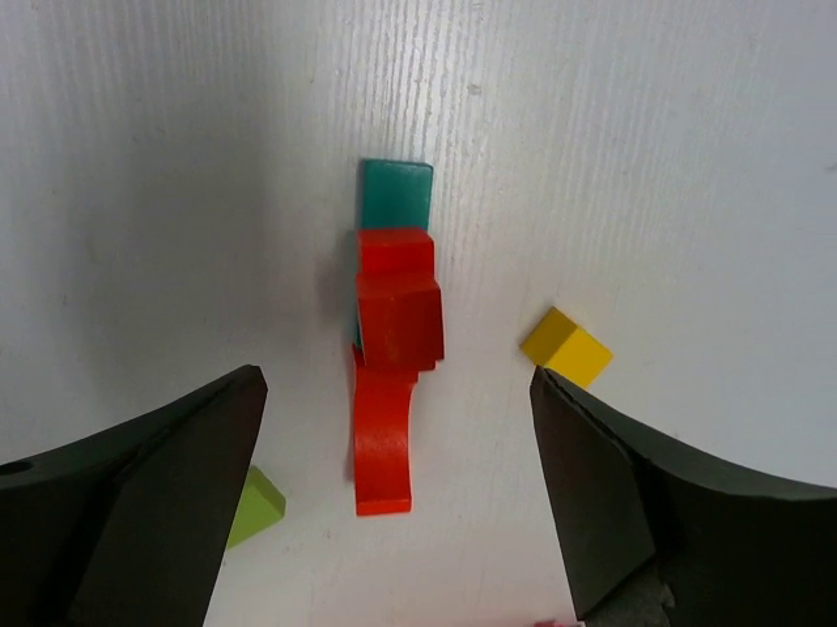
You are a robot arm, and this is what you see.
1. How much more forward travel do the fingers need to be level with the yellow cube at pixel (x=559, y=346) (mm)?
47 millimeters.
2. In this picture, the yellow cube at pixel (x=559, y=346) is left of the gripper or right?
Right.
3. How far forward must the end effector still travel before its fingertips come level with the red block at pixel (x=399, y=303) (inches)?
0.8 inches.
